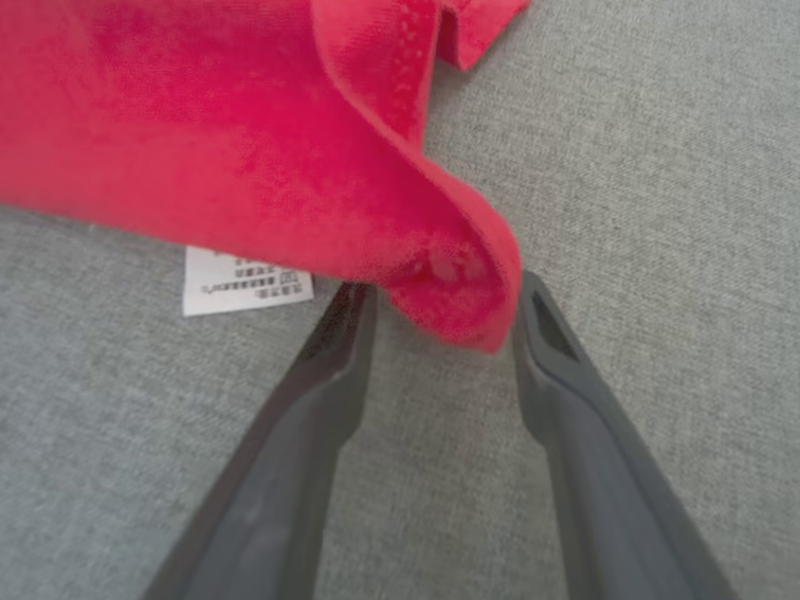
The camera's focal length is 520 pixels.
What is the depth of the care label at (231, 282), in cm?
10.5
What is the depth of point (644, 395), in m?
0.106
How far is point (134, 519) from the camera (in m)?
0.089
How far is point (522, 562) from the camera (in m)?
0.092
